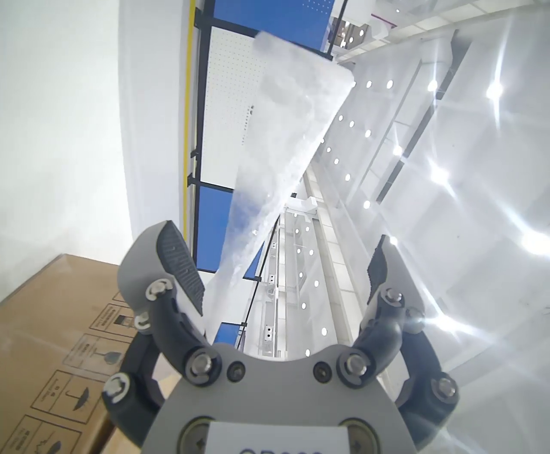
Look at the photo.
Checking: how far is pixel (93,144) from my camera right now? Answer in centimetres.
The depth is 27.1 cm.

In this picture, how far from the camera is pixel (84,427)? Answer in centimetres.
It's 13.6 cm away.

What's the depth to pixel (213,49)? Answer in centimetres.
170.7 cm.

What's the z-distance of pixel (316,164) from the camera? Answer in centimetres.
1110.1 cm, roughly.

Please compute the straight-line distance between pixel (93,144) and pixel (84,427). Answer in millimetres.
I'd say 320 mm.

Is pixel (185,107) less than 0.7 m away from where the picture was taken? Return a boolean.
False

